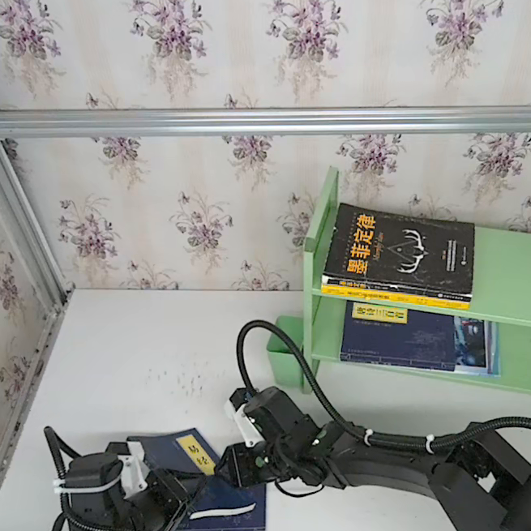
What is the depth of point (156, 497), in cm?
78.8
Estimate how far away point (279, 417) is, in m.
0.777
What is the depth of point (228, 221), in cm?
118.3
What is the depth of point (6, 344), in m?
1.096
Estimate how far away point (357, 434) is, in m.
0.708
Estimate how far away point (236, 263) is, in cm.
123.9
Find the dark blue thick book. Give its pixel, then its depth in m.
(410, 336), 0.977 m
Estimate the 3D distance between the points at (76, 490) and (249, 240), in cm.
65.7
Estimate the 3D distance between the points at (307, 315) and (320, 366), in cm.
22.6
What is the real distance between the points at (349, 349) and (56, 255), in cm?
66.4
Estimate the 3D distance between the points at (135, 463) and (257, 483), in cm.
17.4
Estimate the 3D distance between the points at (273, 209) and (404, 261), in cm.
39.6
